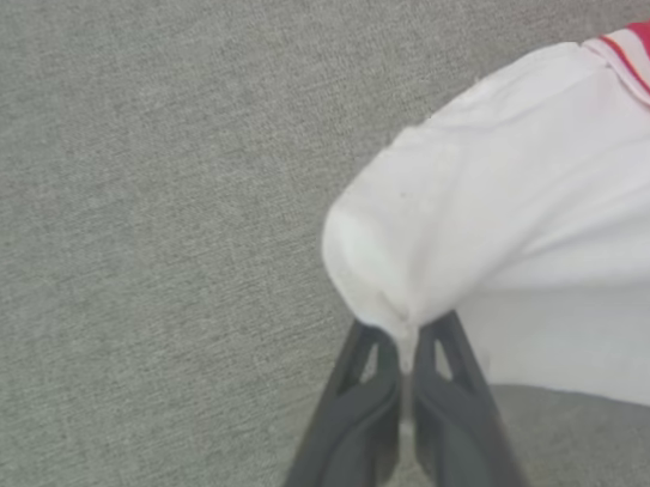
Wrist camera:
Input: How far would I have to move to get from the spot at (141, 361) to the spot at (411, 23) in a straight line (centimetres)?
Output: Roughly 15.0cm.
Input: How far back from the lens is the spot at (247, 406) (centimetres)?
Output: It's roughly 18.7cm from the lens.
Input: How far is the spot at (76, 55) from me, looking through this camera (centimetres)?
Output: About 23.9cm from the camera.
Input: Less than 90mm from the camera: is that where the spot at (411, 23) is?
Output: No
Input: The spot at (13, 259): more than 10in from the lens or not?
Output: No
